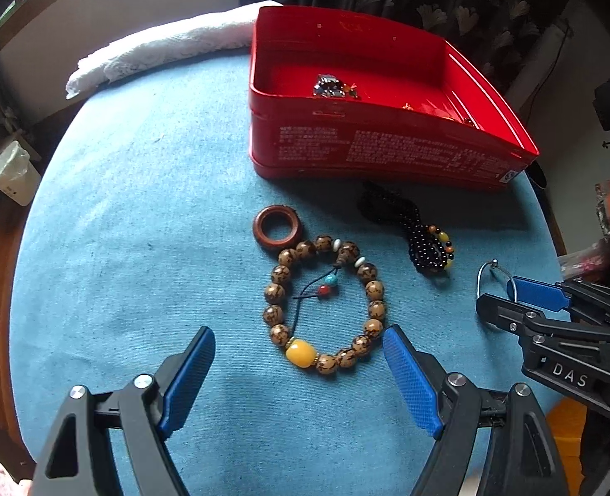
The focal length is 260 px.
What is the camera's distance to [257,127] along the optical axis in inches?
5.31

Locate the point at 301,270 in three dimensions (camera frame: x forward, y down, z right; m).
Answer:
(0.152, 0.013, -0.002)

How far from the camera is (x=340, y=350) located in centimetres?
13.0

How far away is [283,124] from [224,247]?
0.265 feet

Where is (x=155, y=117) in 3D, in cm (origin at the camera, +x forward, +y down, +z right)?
(19.4, -12.9, -14.3)

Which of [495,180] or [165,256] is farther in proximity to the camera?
[495,180]

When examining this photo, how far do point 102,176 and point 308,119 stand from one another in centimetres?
18.1

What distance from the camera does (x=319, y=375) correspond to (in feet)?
0.42

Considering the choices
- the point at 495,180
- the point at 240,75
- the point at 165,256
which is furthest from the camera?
the point at 240,75

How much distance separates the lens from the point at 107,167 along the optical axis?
6.59 inches

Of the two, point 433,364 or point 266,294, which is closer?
point 433,364

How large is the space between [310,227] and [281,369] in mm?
89

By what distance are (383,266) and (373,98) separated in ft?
0.62

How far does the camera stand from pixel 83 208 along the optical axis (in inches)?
5.93

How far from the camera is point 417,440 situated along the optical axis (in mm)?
115

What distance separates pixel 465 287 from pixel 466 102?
0.24 m

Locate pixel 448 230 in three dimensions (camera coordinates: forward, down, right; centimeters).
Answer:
(17.7, -1.4, 11.2)

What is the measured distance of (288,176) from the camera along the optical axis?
0.17m

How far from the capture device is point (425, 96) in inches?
10.09

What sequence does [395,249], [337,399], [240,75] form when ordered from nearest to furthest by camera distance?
[337,399] < [395,249] < [240,75]

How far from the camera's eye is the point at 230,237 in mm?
155

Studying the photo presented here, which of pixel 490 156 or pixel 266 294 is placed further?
pixel 490 156

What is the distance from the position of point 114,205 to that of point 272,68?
21.9 centimetres
